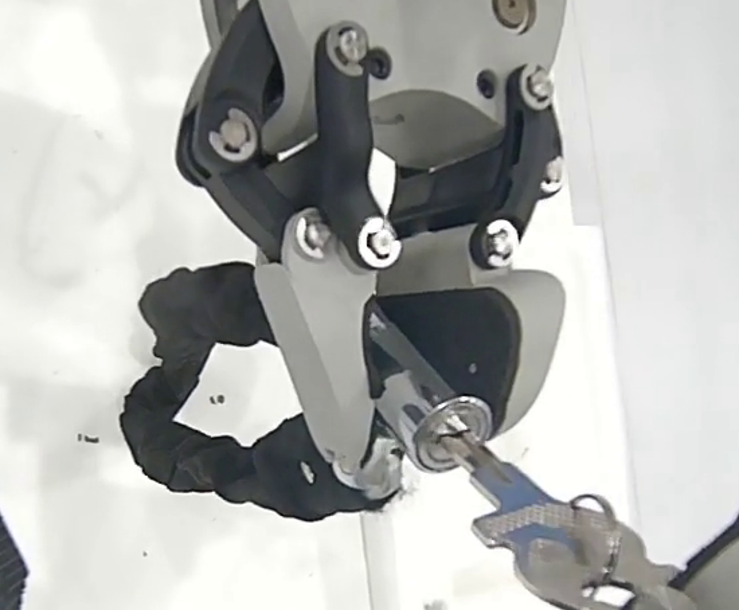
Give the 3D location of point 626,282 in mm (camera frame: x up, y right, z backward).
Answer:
(44, 546, -1418)

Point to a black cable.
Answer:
(204, 456)

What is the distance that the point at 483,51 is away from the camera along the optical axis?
14.4 centimetres

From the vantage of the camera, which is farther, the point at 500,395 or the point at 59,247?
the point at 59,247

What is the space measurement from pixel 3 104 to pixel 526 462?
406 millimetres

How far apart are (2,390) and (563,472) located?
383 millimetres

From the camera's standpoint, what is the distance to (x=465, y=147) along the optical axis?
0.155 meters

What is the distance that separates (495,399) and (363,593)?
1.110ft

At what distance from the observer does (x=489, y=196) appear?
14.7 centimetres

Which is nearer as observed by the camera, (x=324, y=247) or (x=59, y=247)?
(x=324, y=247)

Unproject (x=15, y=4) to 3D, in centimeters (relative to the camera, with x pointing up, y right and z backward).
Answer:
(17.4, -20.6, -39.1)

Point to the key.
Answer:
[540,535]

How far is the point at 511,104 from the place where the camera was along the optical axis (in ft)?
0.482

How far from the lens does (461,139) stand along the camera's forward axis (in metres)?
0.153

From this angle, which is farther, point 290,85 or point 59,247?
point 59,247

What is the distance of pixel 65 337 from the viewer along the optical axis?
0.372m

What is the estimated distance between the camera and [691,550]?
1.378 metres

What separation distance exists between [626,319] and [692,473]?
0.387m

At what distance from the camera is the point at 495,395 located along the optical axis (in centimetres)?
13.9
